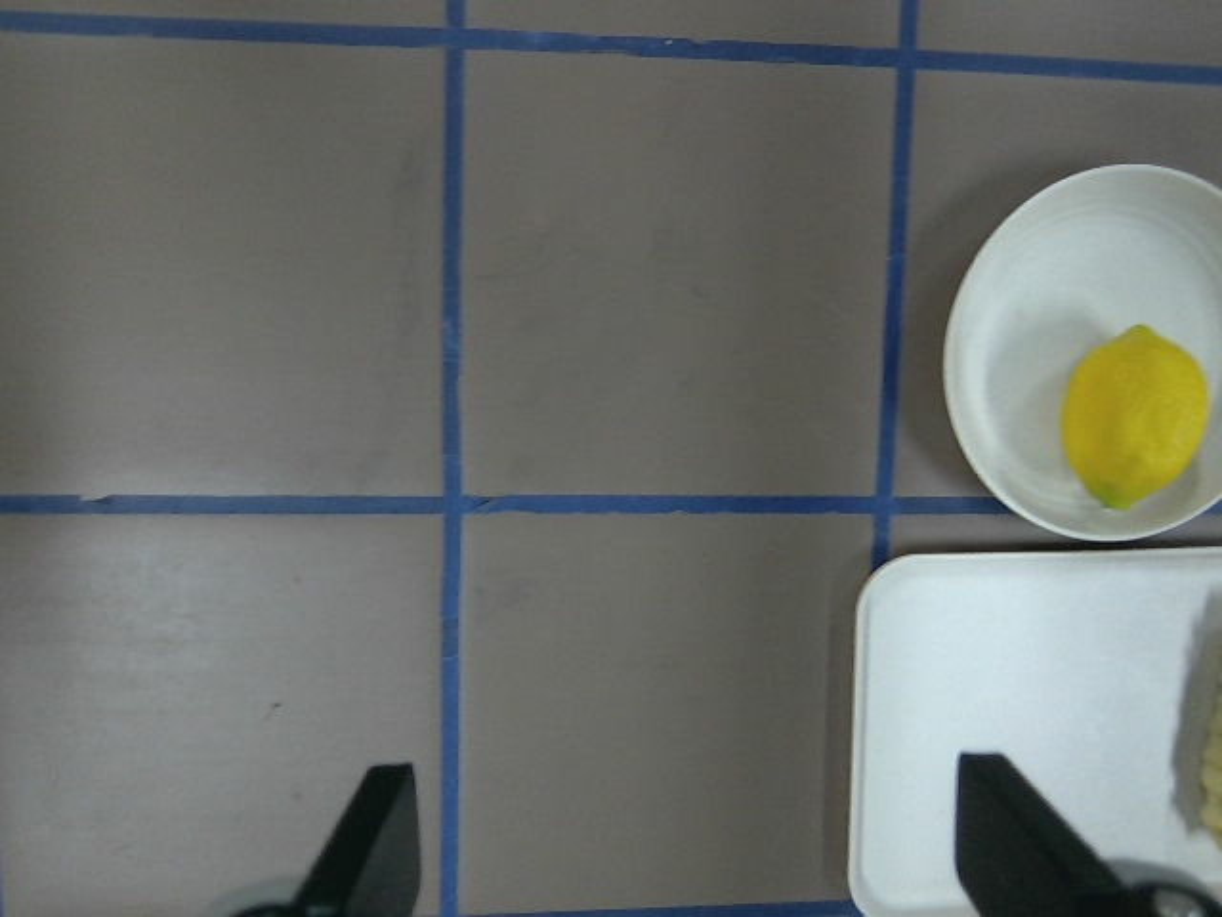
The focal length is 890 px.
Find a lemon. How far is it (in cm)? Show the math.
Location: (1135, 411)
Edge pixels: (1096, 347), (1172, 480)
Apparent size = sqrt((1172 - 1096)**2 + (480 - 347)**2) = 153 px
Physical size ~ 7.8 cm
Distance = focal length * physical size / apparent size = 890 * 7.8 / 153 = 45.4 cm
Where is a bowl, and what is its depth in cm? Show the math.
Location: (1114, 249)
Edge pixels: (1082, 172), (1082, 537)
Apparent size = 537 - 172 = 365 px
Physical size ~ 19.3 cm
Distance = focal length * physical size / apparent size = 890 * 19.3 / 365 = 47.1 cm
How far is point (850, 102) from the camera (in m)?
0.469
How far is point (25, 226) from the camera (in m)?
0.443
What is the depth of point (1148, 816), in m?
0.528
